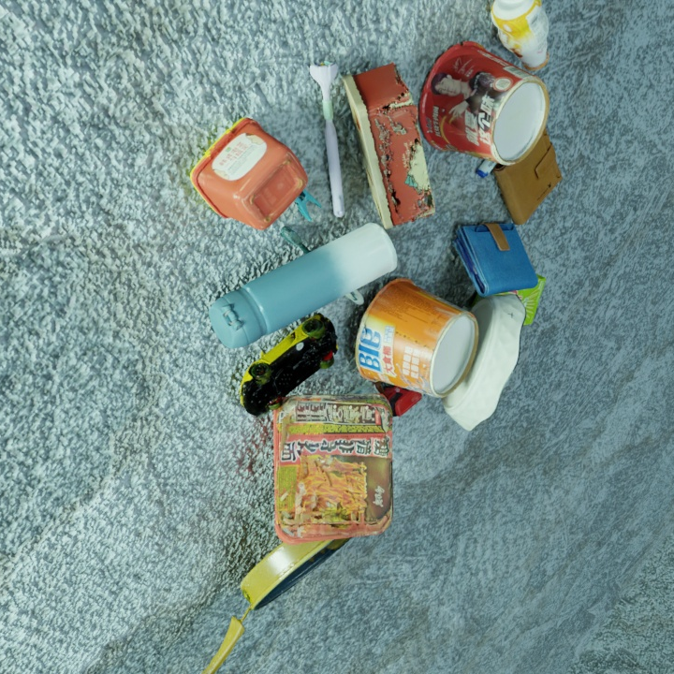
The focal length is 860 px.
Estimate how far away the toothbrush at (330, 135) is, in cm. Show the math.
Opposite edges: (326, 63), (333, 215)
Physical span parallel to the image plane ≈ 16.8 cm
Span in pixels = √((333 - 326)² + (215 - 63)²) = 152 px
Distance = focal length × physical span / span in pixels = 860 × 16.8 / 152 = 95.1 cm
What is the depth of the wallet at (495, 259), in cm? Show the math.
Opposite edges: (479, 223), (508, 292)
Physical span parallel to the image plane ≈ 10.7 cm
Span in pixels = √((508 - 479)² + (292 - 223)²) = 75 px
Distance = focal length × physical span / span in pixels = 860 × 10.7 / 75 = 122.7 cm
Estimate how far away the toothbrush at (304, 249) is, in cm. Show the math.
Opposite edges: (280, 228), (363, 304)
Physical span parallel to the image plane ≈ 13.6 cm
Span in pixels = √((363 - 280)² + (304 - 228)²) = 113 px
Distance = focal length × physical span / span in pixels = 860 × 13.6 / 113 = 103.5 cm
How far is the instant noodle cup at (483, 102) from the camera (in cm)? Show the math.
Opposite edges: (427, 74), (539, 138)
Physical span parallel to the image plane ≈ 15.8 cm
Span in pixels = √((539 - 427)² + (138 - 74)²) = 129 px
Distance = focal length × physical span / span in pixels = 860 × 15.8 / 129 = 105.3 cm
